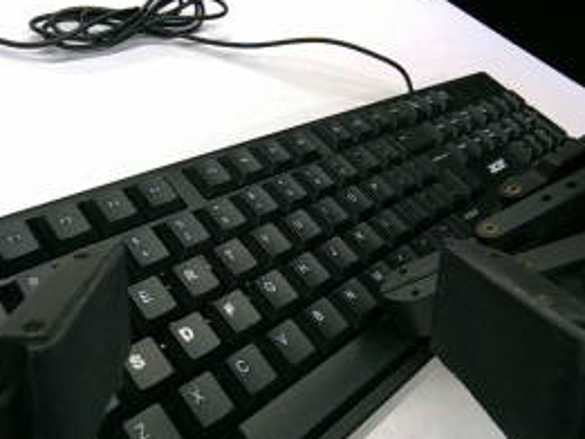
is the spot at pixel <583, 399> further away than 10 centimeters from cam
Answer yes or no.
No.

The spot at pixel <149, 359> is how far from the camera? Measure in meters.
It's roughly 0.145 meters from the lens.

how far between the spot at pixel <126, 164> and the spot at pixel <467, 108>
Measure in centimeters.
I get 23.4 centimeters.

